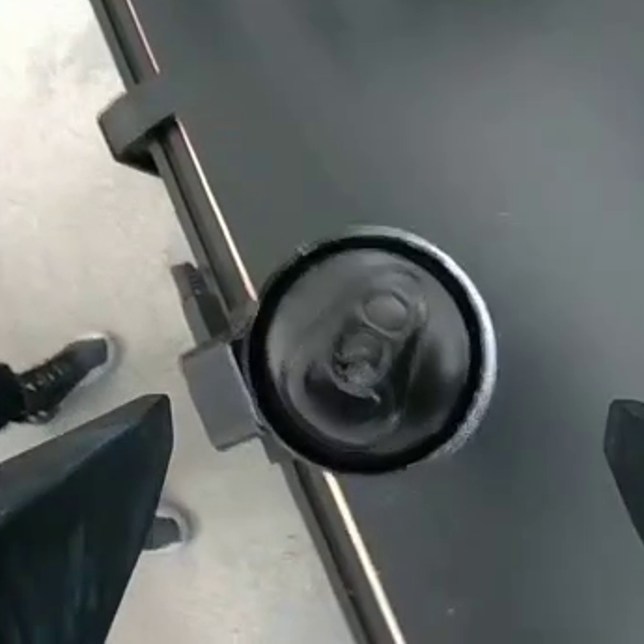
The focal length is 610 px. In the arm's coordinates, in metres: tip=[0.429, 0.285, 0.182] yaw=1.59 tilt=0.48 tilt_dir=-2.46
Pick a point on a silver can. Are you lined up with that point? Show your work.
Silver can: at (370, 351)
Going straight down, the gripper lands at: (414, 400)
Error right in the picture ~ -0.010 m
Error up in the picture ~ 0.010 m
Picture right, in the arm's axes = (cos(yaw), sin(yaw)) = (cos(1.59), sin(1.59)) = (-0.019, 1.000)
Picture up, in the arm's axes = (-sin(yaw), cos(yaw)) = (-1.000, -0.019)
Move = error right * picture right + error up * picture up = -0.010 * (-0.019, 1.000) + 0.010 * (-1.000, -0.019) = (-0.010, -0.010) m
New position = tip + move = (0.429, 0.285) + (-0.010, -0.010) = (0.419, 0.275) m
Length of the move = sqrt((-0.010)**2 + (-0.010)**2) = 0.014 m
Lined up (within 0.02 m)? 0.014 < 0.02, so yes
